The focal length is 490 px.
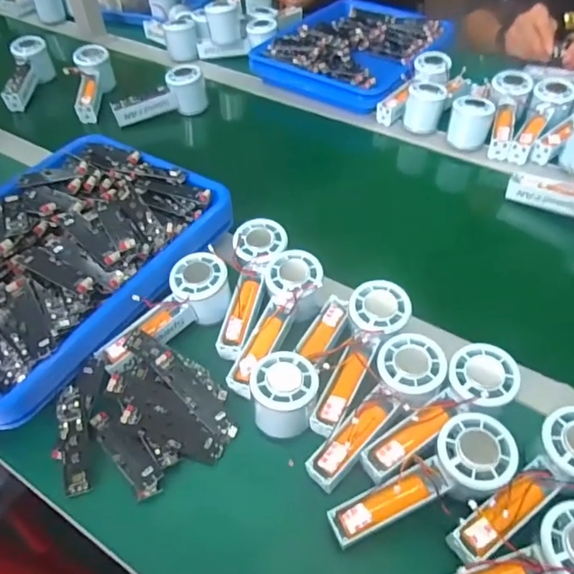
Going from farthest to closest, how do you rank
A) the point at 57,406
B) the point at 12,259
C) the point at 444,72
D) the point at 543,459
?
the point at 444,72
the point at 12,259
the point at 57,406
the point at 543,459

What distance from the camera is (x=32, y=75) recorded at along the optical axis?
864mm

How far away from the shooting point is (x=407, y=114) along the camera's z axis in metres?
0.738

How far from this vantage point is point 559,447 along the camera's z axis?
370 millimetres

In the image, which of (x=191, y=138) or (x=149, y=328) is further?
(x=191, y=138)

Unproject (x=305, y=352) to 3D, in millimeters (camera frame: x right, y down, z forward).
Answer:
(17, 63, 461)

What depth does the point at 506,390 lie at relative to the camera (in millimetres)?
398

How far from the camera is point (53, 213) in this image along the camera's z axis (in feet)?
1.762

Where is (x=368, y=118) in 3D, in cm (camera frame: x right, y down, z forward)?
(12.8, -26.4, 76.6)

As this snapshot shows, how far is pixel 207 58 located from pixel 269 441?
763 millimetres

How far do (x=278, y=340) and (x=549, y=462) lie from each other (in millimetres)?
249

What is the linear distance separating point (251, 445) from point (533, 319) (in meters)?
0.692

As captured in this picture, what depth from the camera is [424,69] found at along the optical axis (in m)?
0.767

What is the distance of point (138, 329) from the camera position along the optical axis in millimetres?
466

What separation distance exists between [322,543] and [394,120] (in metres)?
0.606

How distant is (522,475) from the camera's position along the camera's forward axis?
1.273 ft

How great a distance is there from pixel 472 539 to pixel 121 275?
1.254 feet

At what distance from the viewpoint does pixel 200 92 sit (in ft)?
2.606

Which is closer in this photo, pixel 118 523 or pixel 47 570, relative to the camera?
pixel 118 523

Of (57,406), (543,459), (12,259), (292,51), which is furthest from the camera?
(292,51)

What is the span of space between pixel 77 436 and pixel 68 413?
2.3 centimetres

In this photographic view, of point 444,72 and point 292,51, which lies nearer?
point 444,72

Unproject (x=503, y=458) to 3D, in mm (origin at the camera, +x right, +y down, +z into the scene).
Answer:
(162, 129, 362)
